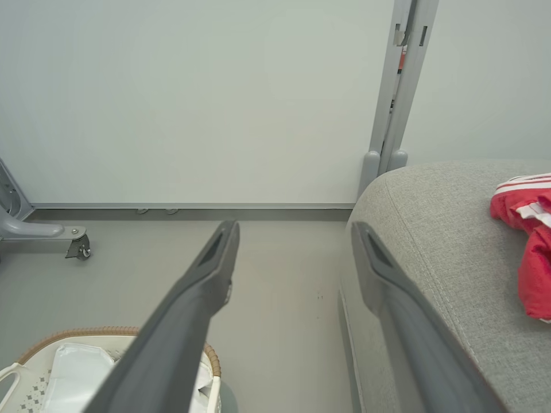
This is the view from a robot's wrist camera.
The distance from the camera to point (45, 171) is 730mm.
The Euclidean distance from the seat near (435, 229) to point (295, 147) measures 423mm.
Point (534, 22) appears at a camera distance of 491mm.
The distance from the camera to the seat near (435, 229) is 299mm.
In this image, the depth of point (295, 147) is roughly 668mm.
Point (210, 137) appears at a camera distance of 659mm.
